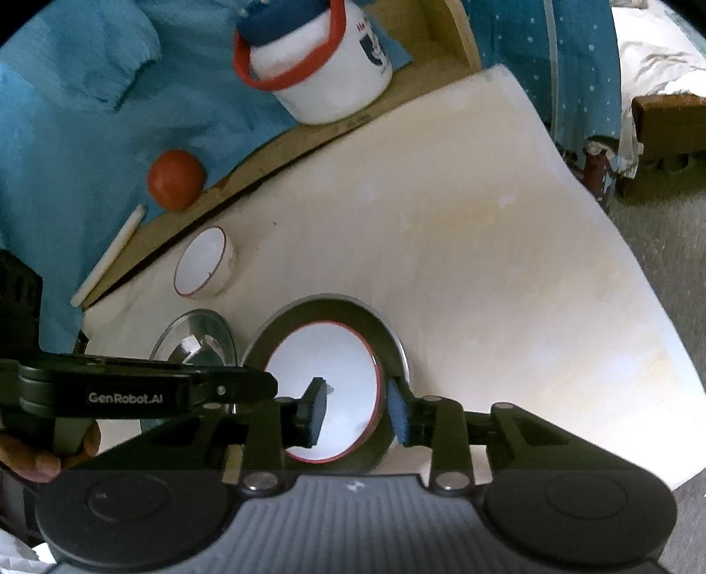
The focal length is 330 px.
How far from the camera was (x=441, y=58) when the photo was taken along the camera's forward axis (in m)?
0.244

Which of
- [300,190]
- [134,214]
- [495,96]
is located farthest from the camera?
[134,214]

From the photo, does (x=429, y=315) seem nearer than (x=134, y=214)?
Yes

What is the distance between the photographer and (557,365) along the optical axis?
0.520 ft

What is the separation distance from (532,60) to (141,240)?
0.541 metres

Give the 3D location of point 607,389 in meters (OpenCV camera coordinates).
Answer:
(0.136, 0.046, 0.138)

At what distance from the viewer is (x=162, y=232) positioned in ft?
1.107

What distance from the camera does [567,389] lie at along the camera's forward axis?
0.150 meters

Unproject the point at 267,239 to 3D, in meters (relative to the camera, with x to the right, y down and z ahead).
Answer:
(-0.095, -0.068, 0.328)

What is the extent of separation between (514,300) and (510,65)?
0.322 meters

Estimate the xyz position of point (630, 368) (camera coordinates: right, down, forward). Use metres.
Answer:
(0.151, 0.035, 0.134)

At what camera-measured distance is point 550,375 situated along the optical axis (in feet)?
0.518

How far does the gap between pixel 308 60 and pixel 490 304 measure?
21.1 cm

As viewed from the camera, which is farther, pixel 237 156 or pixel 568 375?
pixel 237 156

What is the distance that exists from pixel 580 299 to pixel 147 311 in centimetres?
47.4

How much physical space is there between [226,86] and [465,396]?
1.205 feet

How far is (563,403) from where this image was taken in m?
0.148

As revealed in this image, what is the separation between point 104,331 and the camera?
1.427 ft

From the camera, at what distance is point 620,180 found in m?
0.854

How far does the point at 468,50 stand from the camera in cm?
20.6

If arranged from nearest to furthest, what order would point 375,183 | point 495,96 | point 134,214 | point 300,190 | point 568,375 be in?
1. point 568,375
2. point 495,96
3. point 375,183
4. point 300,190
5. point 134,214

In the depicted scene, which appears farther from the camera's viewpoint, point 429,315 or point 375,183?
point 375,183

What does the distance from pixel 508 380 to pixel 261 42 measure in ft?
0.986
